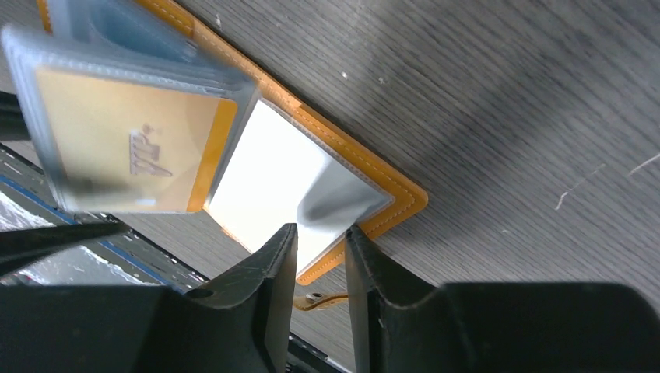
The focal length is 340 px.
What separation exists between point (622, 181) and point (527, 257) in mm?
43

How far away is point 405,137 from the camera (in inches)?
4.35

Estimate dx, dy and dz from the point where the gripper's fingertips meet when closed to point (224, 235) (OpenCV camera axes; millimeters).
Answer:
(-61, 10, 61)

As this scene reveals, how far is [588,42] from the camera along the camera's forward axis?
74mm

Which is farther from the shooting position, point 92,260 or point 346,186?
point 92,260

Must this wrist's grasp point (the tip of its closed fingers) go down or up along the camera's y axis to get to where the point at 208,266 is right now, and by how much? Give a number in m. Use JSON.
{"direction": "down", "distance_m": 0.040}

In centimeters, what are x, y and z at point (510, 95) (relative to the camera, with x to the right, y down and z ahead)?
(4.9, -2.5, 8.8)

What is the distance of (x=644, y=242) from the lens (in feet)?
0.334

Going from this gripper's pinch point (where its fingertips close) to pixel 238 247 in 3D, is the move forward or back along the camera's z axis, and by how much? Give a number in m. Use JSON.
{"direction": "forward", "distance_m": 0.065}

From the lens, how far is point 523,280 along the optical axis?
0.134 m

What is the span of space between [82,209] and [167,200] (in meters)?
0.034

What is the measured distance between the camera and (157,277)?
0.318 meters

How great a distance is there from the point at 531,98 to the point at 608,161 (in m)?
0.028

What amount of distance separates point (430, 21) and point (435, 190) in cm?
5.8

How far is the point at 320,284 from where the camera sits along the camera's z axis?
0.202 meters

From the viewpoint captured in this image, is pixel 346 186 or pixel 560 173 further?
pixel 346 186

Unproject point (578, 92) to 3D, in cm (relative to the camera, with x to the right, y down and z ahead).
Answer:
(6.2, -2.4, 8.2)

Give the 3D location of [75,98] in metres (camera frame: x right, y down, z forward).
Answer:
(-0.074, -0.027, 0.099)

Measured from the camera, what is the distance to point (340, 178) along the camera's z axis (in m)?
0.128

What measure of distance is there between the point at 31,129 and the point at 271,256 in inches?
3.41

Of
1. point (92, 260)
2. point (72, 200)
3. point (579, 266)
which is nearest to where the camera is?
point (579, 266)

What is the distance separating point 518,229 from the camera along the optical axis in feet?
0.385

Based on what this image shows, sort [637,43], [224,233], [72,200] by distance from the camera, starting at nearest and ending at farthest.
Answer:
[637,43] < [72,200] < [224,233]

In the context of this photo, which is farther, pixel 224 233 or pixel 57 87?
pixel 224 233

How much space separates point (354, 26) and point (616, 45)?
0.060 m

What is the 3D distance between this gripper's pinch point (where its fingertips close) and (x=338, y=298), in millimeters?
75

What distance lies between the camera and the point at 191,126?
12.2 cm
